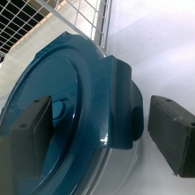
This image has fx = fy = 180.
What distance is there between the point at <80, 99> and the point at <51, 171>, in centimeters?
roughly 3.6 cm

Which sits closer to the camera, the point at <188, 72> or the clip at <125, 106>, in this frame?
the clip at <125, 106>

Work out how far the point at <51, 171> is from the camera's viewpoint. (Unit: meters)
roughly 0.079 m

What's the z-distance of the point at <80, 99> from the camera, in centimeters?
roughly 8.6 cm

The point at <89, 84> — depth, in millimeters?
roughly 85 mm

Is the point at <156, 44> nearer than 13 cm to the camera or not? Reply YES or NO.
NO

